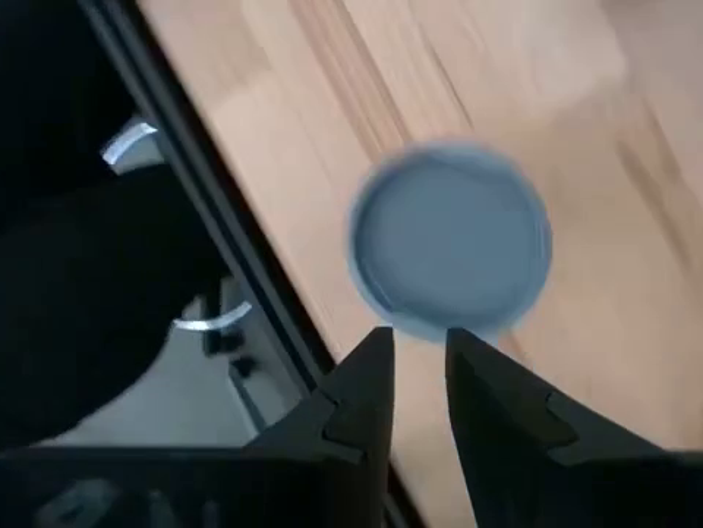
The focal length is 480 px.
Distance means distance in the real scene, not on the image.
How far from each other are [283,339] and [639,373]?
183 mm

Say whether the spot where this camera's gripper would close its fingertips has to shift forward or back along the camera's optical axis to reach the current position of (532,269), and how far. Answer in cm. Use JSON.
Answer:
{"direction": "forward", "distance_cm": 3.7}

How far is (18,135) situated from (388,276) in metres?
0.474

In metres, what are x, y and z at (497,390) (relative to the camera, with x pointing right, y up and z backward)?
(0.022, -0.019, -0.071)

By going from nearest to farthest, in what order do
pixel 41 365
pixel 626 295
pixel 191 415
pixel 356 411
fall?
1. pixel 356 411
2. pixel 626 295
3. pixel 41 365
4. pixel 191 415

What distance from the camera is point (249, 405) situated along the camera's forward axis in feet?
3.807

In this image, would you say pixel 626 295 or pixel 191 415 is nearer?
pixel 626 295

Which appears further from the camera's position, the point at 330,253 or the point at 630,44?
the point at 330,253

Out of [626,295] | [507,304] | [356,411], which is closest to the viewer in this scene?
[356,411]

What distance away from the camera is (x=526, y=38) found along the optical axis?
20.1cm

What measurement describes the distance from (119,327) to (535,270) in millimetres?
461

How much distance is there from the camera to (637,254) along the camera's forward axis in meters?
0.204

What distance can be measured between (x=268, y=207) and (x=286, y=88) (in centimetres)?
6.2

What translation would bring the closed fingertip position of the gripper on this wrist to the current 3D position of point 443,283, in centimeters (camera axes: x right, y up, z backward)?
(1.3, 1.2, -4.9)

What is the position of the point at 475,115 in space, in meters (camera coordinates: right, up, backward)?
(0.057, 0.068, -0.215)

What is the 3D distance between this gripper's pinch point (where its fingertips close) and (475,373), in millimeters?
30

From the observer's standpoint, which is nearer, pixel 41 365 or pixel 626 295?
pixel 626 295

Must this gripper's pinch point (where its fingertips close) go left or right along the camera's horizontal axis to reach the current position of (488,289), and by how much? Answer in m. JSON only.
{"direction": "right", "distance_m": 0.027}

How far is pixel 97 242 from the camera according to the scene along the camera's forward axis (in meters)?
0.486

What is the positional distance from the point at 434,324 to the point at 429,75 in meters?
0.123

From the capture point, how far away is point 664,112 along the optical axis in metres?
0.190

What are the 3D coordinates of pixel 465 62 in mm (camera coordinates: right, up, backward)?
(51, 90, -212)

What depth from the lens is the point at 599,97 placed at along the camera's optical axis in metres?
0.197

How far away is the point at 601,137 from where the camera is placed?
200 millimetres

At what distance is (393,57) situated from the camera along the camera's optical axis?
0.222m

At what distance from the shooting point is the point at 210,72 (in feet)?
0.835

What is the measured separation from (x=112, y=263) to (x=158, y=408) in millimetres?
884
